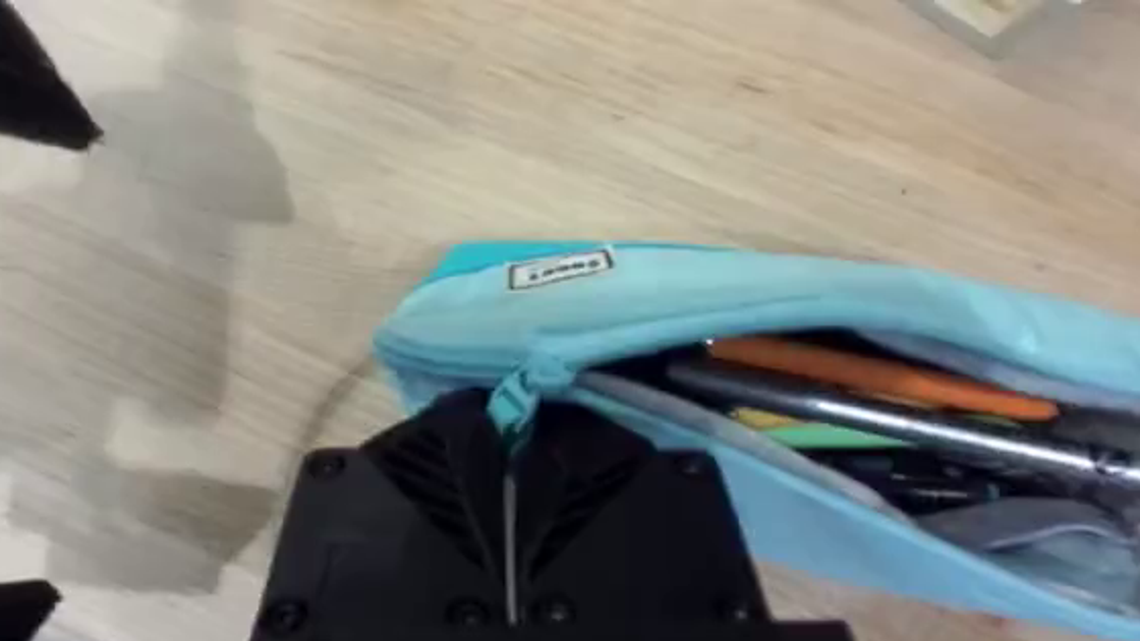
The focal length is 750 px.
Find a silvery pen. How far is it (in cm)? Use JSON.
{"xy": [902, 424], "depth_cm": 22.4}
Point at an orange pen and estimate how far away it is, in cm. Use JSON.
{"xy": [862, 377], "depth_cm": 22.3}
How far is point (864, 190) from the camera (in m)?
0.270
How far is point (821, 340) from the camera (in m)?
0.224
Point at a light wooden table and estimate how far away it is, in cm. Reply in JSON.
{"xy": [516, 123], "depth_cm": 27.7}
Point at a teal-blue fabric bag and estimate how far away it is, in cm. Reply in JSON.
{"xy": [737, 324], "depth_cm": 19.3}
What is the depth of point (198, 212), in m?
0.281
